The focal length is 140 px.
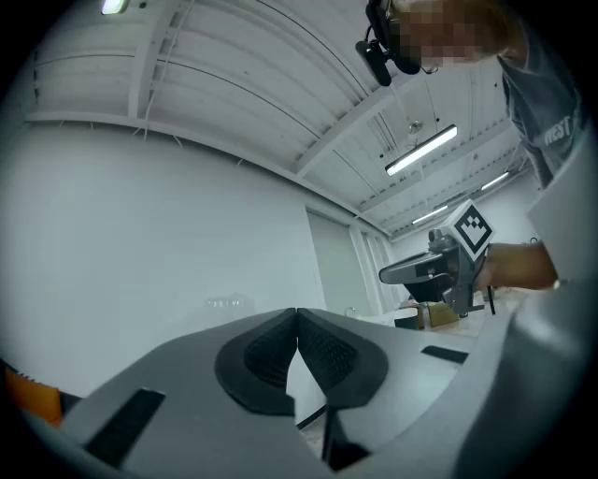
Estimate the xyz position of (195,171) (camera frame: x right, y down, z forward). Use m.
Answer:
(-0.903, -0.601, 1.026)

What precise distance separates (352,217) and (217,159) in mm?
2542

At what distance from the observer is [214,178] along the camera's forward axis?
3.715 feet

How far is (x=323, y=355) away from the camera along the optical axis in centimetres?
7.5

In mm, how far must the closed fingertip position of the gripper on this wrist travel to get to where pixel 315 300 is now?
1334

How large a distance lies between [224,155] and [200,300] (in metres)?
1.444

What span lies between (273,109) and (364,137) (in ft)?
3.704

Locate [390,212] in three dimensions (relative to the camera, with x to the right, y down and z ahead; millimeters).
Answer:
(2394, -681, 3229)

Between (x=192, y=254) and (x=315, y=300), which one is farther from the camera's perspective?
(x=315, y=300)

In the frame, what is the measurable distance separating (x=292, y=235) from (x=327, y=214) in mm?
1137

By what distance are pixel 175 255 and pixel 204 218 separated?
0.348m

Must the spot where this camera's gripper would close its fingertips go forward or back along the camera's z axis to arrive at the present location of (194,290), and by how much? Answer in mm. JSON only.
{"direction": "forward", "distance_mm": 616}

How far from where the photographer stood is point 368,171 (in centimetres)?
196.4

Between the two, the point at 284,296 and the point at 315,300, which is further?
the point at 315,300

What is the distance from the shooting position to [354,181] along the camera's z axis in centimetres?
215.6

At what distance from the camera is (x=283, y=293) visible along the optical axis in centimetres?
112.6

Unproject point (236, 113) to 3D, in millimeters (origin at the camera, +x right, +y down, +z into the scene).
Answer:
(-582, -1212, 1030)

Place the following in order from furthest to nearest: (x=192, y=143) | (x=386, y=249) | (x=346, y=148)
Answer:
(x=386, y=249)
(x=346, y=148)
(x=192, y=143)

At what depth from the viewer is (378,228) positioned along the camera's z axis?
3.590m

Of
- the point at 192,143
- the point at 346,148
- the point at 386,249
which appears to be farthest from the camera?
the point at 386,249

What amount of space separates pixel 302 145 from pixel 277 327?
6.058ft

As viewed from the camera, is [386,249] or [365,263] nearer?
[365,263]

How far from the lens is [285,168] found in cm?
158.9

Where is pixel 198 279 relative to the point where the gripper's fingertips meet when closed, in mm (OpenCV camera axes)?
(-631, 200, 658)

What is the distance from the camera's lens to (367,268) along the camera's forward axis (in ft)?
8.104

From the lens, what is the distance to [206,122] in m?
1.003

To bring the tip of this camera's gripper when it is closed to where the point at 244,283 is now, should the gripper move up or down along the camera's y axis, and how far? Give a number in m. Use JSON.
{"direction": "down", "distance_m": 0.262}
